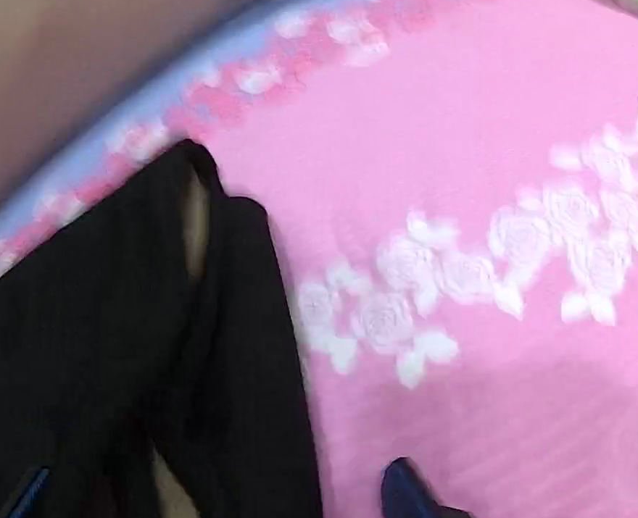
Compute the depth of the spot at (604, 271) in camera coordinates. Report lengths in cm. 12.4 cm
Compute the depth of the pants @ (103, 414) in camera coordinates. Report lengths in cm. 12.4 cm
Compute the depth of the spot at (291, 18) in camera coordinates. Report lengths in cm. 37.4 cm
Compute the depth of the spot at (1, 163) in camera coordinates. Report lengths in cm. 39.3 cm
